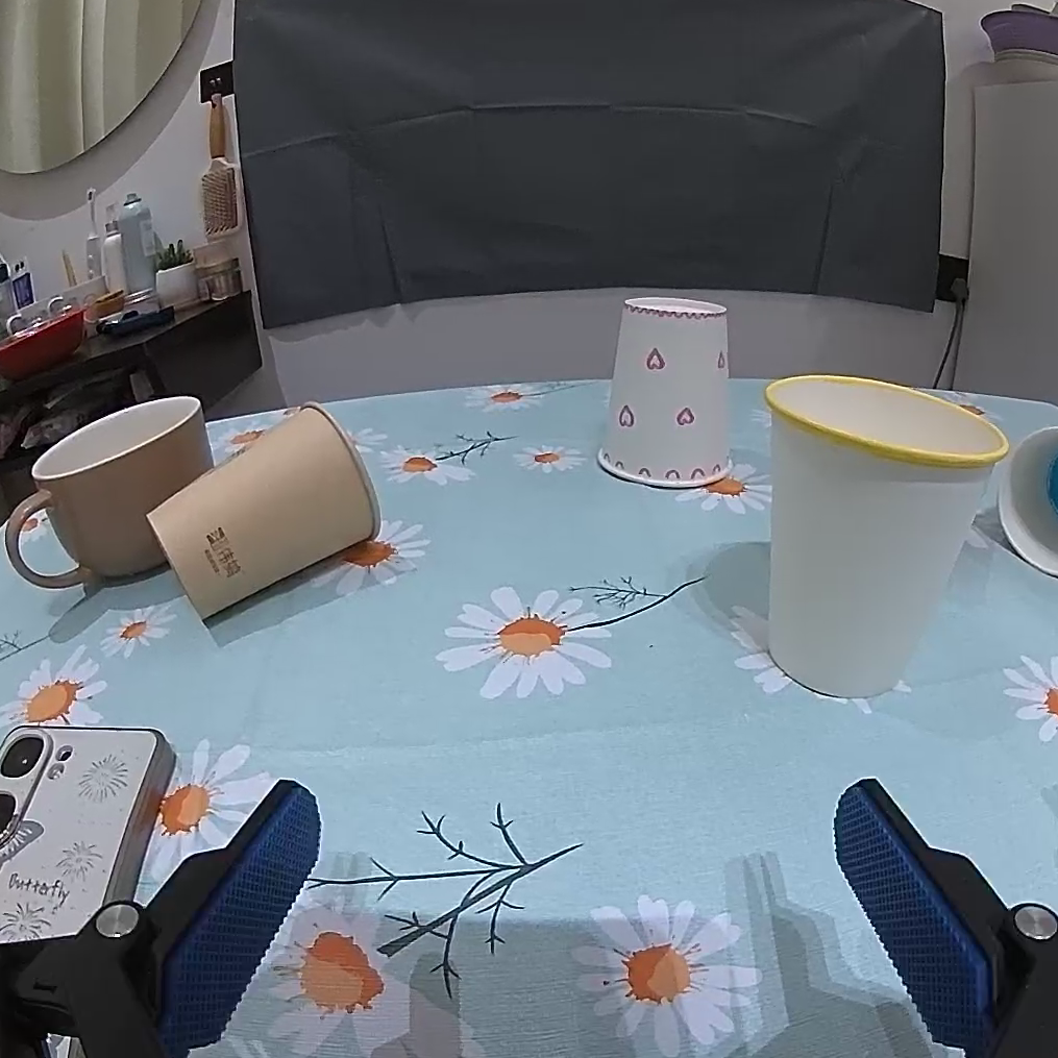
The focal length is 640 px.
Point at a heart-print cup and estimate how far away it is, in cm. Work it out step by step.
Location: (667, 392)
Edges: (610, 384), (728, 400)
Size in the image = √((728 - 610)² + (400 - 384)²) = 119 px
Real size ≈ 6.1 cm
Depth = focal length × real size / size in the image = 640 × 6.1 / 119 = 32.8 cm
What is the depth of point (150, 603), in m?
0.25
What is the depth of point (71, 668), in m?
0.21
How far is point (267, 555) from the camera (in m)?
0.23
